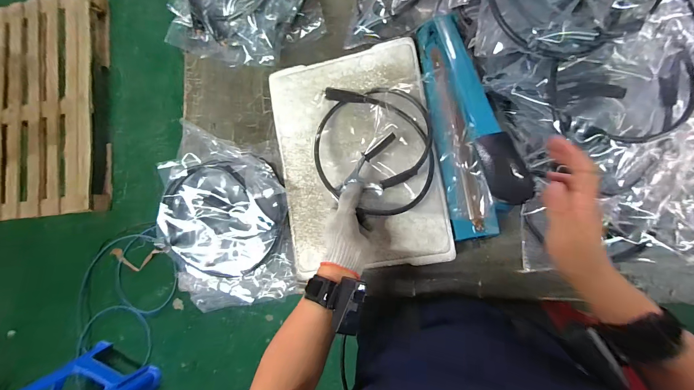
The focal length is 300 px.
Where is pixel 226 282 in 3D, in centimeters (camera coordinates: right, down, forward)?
(-23.4, 17.0, 58.8)

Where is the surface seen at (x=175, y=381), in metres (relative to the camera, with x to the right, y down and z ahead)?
(-0.909, 0.985, 1.596)

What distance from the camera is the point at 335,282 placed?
0.42 meters

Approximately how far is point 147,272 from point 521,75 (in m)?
2.01

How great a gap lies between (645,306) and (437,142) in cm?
34.1

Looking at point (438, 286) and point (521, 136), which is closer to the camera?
point (521, 136)

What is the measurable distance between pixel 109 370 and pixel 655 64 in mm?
2528

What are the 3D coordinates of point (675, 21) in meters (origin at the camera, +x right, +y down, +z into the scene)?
(0.433, -0.230, 0.399)

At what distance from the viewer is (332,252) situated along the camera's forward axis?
438 mm

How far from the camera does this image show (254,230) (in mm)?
597

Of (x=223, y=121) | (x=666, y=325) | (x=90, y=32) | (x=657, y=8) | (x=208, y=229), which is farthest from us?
(x=90, y=32)

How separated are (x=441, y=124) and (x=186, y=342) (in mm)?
1766

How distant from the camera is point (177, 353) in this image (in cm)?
161.0

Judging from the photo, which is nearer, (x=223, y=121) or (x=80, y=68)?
(x=223, y=121)

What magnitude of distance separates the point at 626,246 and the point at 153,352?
2019 millimetres

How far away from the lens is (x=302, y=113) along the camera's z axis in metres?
0.59

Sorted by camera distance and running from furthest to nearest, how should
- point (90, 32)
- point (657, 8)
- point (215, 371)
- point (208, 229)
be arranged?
point (90, 32), point (215, 371), point (208, 229), point (657, 8)

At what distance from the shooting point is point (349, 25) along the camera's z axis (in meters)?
0.64

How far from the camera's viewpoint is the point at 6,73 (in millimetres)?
1895

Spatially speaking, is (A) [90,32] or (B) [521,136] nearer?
(B) [521,136]

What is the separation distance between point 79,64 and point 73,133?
15.66 inches

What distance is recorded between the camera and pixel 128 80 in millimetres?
1795

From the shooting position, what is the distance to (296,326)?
40.5 centimetres
